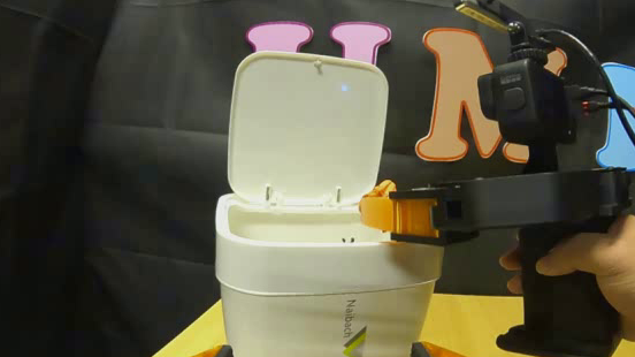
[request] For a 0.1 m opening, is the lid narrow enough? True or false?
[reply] false
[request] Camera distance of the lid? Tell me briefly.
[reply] 0.426 m, roughly.
